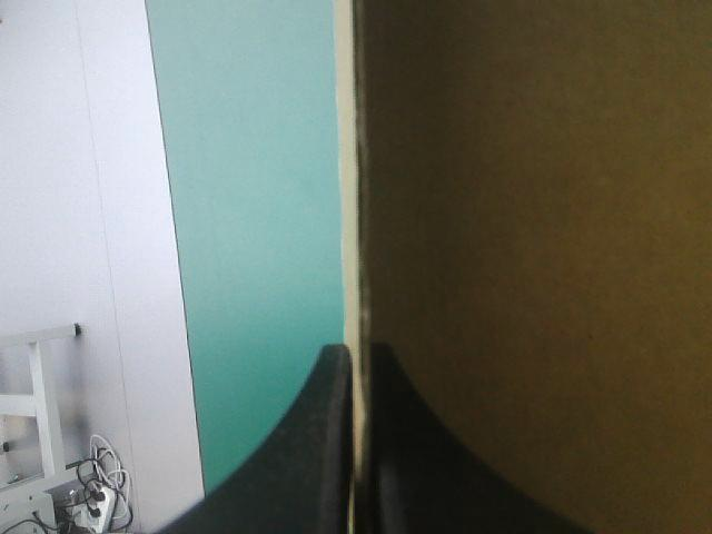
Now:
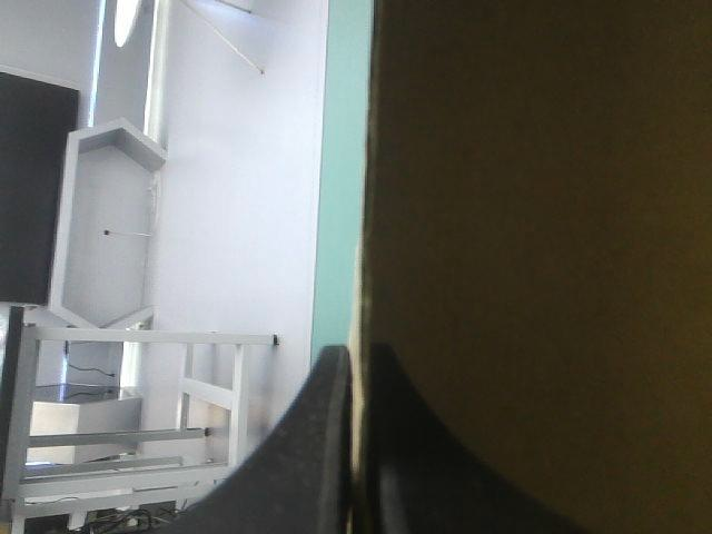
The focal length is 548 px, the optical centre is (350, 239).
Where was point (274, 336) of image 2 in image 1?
[75, 326]
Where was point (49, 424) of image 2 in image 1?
out of view
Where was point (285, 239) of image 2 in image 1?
[69, 213]
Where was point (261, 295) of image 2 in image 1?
[50, 281]
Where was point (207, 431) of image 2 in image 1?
[6, 445]
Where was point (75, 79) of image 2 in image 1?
out of view
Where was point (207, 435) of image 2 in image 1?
[7, 450]
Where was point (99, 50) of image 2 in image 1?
out of view
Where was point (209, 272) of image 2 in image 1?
out of view
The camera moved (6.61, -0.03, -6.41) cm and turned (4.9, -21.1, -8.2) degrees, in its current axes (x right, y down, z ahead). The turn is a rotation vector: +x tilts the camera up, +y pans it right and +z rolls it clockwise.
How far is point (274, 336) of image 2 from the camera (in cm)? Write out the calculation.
Same point in image 1: (75, 326)
Lens distortion: small
Corrected for the turn = (75, 326) rotated by (-4.9, 21.1, 8.2) degrees = (283, 340)
Shift in x = 283 - 274 = 9 px, too small to triangulate
Depth: about 272.6 cm
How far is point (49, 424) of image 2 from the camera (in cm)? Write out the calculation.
Same point in image 1: out of view, so can't triangulate
Depth: about 461.8 cm
